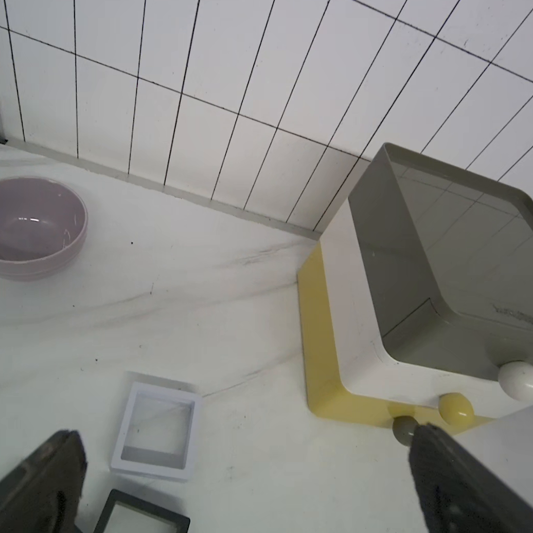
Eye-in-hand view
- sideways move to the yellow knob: right 19.8cm
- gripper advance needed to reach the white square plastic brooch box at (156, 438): 15.0cm
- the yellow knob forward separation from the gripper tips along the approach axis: 15.6cm
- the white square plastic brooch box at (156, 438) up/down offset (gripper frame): down 20.9cm
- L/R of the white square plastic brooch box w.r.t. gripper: left
